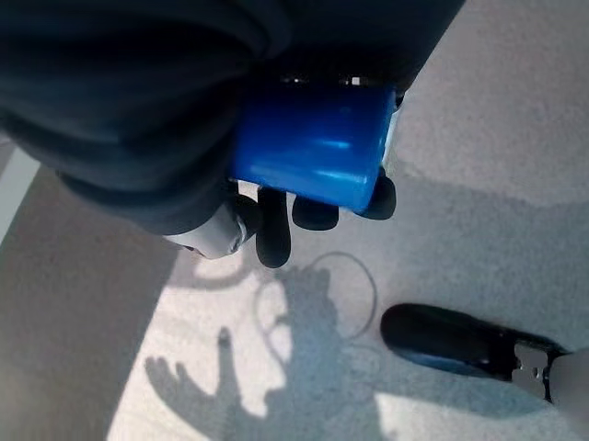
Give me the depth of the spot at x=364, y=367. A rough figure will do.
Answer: about 16 inches
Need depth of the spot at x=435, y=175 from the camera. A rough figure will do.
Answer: about 17 inches
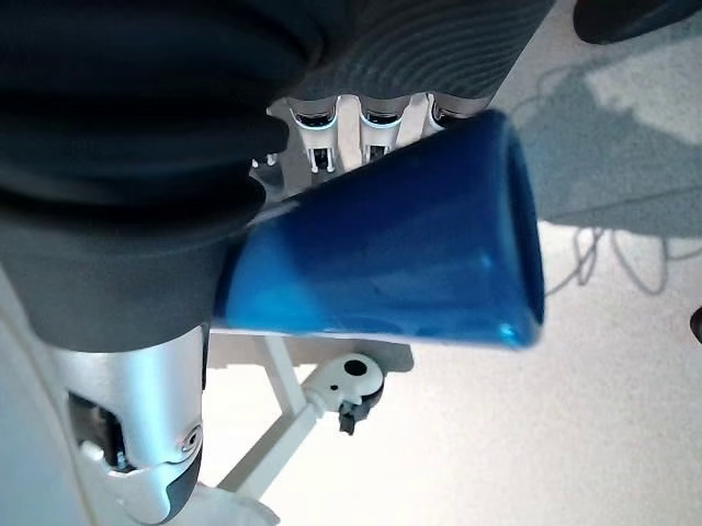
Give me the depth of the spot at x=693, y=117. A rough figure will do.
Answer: about 14 inches
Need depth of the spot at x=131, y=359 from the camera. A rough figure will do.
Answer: about 4 inches
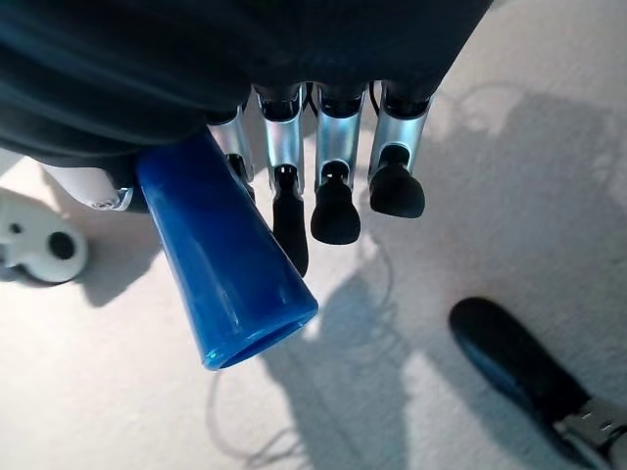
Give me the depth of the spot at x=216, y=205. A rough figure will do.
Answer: about 3 inches
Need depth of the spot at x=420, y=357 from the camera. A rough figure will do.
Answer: about 15 inches
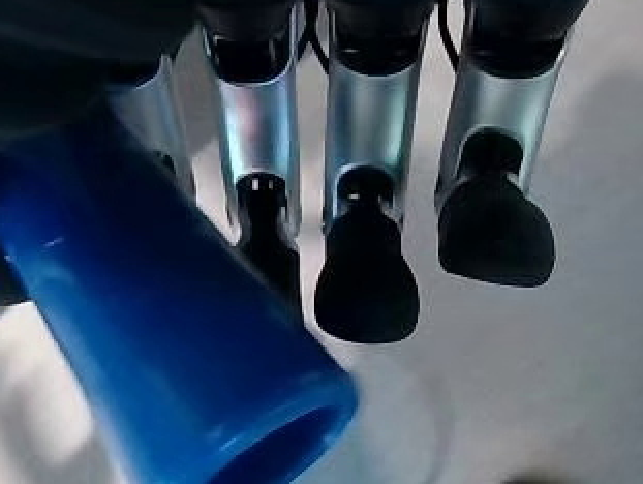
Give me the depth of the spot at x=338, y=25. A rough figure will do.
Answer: about 5 inches
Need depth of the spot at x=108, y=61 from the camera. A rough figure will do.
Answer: about 3 inches
